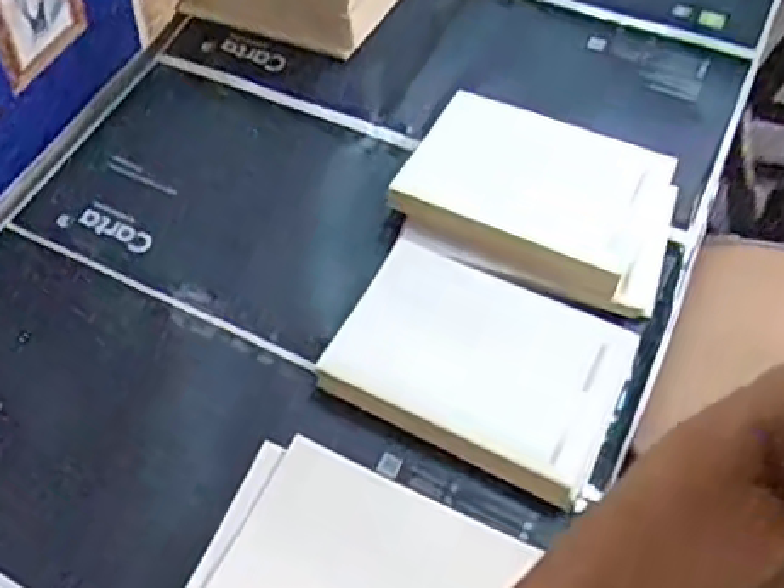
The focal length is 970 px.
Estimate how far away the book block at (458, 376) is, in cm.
82.2
